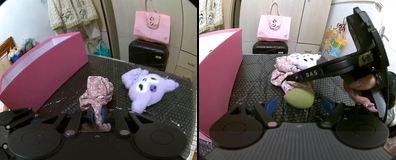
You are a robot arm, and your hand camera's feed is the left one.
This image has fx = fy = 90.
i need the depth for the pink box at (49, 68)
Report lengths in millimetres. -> 202 millimetres
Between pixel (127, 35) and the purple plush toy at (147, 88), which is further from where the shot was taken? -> Pixel (127, 35)
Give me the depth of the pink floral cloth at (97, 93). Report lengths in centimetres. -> 14.0 centimetres
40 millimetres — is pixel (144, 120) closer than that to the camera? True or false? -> False
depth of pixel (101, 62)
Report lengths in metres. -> 0.291 metres
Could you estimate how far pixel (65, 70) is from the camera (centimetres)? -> 24.9 centimetres
